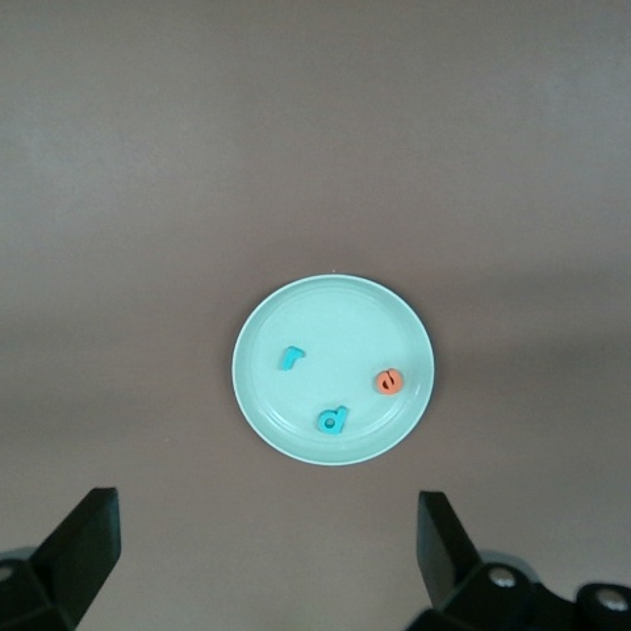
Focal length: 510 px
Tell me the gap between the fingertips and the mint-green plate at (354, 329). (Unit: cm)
35.6 cm.
